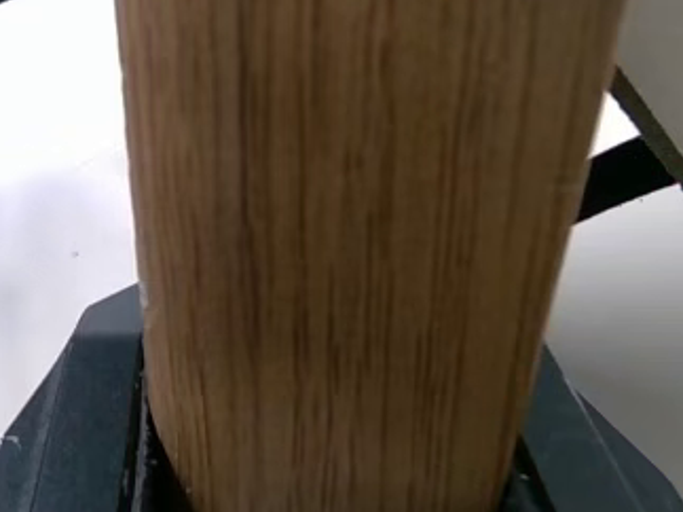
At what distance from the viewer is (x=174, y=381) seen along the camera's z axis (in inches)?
2.36

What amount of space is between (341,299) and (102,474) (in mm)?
21

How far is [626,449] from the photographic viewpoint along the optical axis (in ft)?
0.226

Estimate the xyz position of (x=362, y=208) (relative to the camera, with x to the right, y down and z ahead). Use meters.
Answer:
(0.001, -0.003, 0.054)

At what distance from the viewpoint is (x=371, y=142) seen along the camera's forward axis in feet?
0.171

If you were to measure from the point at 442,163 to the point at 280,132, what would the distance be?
0.034 ft

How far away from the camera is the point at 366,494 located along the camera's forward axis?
6.4 centimetres

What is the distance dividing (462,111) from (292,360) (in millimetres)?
20

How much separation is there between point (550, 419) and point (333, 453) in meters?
0.019

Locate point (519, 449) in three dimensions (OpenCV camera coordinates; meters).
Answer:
(0.013, 0.015, 0.068)

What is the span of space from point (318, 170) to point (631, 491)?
3.4 centimetres

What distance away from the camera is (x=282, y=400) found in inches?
2.34

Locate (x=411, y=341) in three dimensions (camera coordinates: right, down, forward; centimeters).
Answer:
(0.4, 0.6, 5.8)

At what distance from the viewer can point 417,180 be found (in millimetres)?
54

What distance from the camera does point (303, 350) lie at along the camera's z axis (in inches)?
2.27

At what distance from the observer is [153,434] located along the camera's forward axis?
65 millimetres

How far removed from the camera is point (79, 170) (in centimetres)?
33.0
